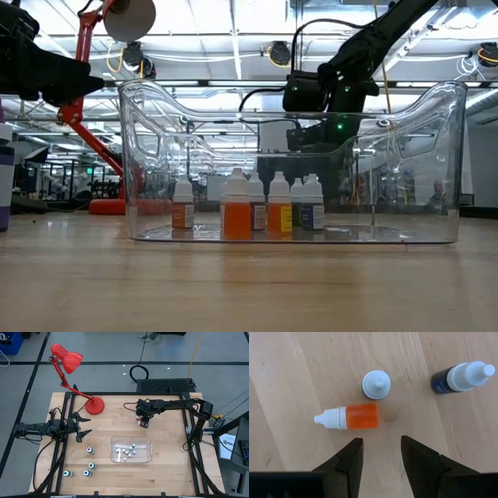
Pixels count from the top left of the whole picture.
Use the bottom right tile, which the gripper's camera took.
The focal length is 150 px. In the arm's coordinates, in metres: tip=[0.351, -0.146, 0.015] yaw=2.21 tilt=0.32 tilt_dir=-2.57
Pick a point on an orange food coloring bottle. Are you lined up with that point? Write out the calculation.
Orange food coloring bottle: at (351, 417)
Spot straight below the gripper: (380, 437)
Offset right in the picture ≈ -0.023 m
Offset up in the picture ≈ 0.018 m
Picture right, in the arm's axes = (cos(yaw), sin(yaw)) = (cos(2.21), sin(2.21)) = (-0.597, 0.803)
Picture up, in the arm's axes = (-sin(yaw), cos(yaw)) = (-0.803, -0.597)
Move = offset right × picture right + offset up × picture up = -0.023 × (-0.597, 0.803) + 0.018 × (-0.803, -0.597) = (-0.001, -0.029) m
Goal = tip + move = (0.351, -0.146) + (-0.001, -0.029) = (0.350, -0.175) m
Distance to move = √((-0.001)² + (-0.029)²) = 0.029 m
Lined up (within 0.02 m)? 0.029 ≥ 0.02, so no
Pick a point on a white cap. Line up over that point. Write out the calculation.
White cap: at (376, 383)
Spot straight below the gripper: (380, 437)
Offset right in the picture ≈ -0.006 m
Offset up in the picture ≈ 0.037 m
Picture right, in the arm's axes = (cos(yaw), sin(yaw)) = (cos(2.21), sin(2.21)) = (-0.597, 0.803)
Picture up, in the arm's axes = (-sin(yaw), cos(yaw)) = (-0.803, -0.597)
Move = offset right × picture right + offset up × picture up = -0.006 × (-0.597, 0.803) + 0.037 × (-0.803, -0.597) = (-0.026, -0.027) m
Goal = tip + move = (0.351, -0.146) + (-0.026, -0.027) = (0.325, -0.173) m
Distance to move = √((-0.026)² + (-0.027)²) = 0.037 m
Lined up already (within 0.02 m)? 0.037 ≥ 0.02, so no
